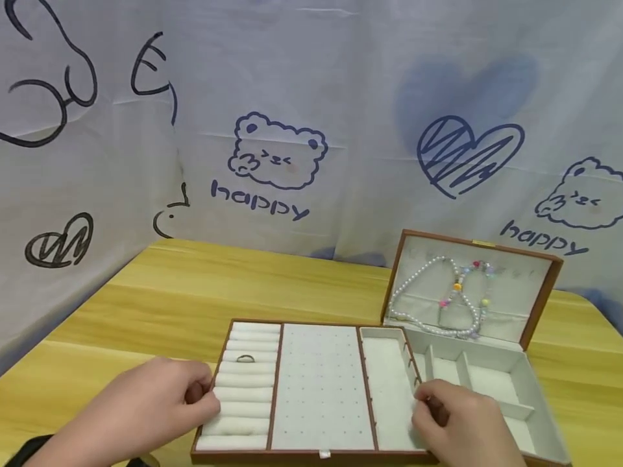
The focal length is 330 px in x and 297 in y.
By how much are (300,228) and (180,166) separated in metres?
0.276

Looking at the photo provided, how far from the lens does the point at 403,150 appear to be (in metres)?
0.572

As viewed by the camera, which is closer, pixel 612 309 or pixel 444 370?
pixel 444 370

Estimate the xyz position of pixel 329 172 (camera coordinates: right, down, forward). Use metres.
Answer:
(0.036, -0.132, 0.632)

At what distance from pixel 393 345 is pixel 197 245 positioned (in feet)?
1.726

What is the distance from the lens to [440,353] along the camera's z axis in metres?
0.538

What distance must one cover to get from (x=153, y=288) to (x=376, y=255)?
453 mm

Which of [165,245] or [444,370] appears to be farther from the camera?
[165,245]

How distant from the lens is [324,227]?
2.325ft

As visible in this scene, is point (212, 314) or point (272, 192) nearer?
point (212, 314)

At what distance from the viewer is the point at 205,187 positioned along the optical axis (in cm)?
68.9

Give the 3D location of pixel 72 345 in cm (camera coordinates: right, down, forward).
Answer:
(-30.5, 15.9, 44.0)

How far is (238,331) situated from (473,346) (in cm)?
37.5

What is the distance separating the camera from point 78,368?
401 mm

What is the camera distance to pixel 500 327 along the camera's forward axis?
50.3 centimetres

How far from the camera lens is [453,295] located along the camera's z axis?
0.496 metres

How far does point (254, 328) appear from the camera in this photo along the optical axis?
388mm

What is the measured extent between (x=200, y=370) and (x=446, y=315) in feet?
1.283

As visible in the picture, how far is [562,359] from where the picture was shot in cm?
53.2

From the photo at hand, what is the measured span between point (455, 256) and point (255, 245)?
448 mm

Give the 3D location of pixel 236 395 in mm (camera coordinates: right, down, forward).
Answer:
(-70, 169, 313)
